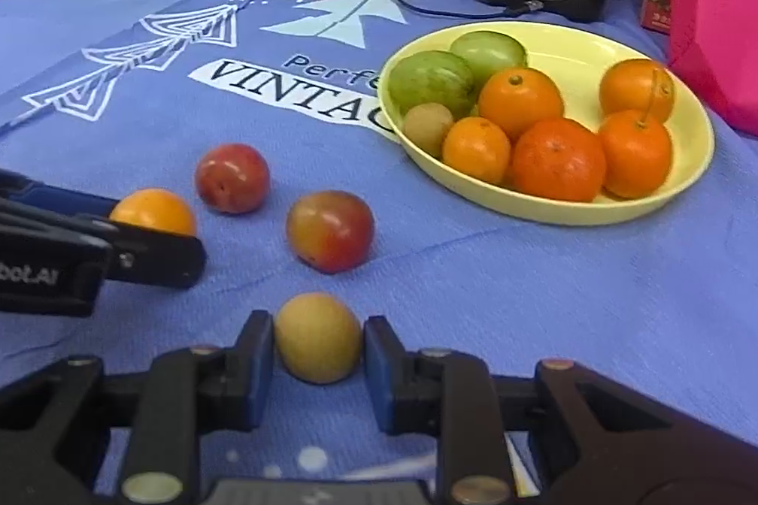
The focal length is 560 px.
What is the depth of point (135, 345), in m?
0.18
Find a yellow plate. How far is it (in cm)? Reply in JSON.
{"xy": [574, 56], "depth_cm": 33.3}
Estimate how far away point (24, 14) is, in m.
0.52
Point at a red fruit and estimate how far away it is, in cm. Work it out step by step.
Position in the image: (231, 175)
Endpoints: (195, 178), (269, 178)
Apparent size = 269 - 195 = 74 px
Physical size: about 3.2 cm
Distance from the camera = focal length * physical size / apparent size = 560 * 3.2 / 74 = 24.2 cm
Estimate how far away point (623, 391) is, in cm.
7.6
